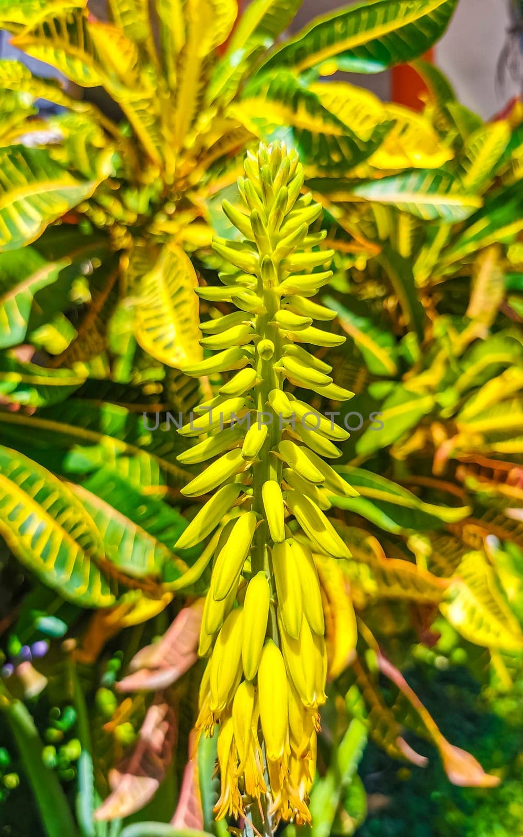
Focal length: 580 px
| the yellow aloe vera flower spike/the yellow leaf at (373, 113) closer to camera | the yellow aloe vera flower spike |
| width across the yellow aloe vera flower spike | 6 centimetres |
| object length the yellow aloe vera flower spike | 23 centimetres |
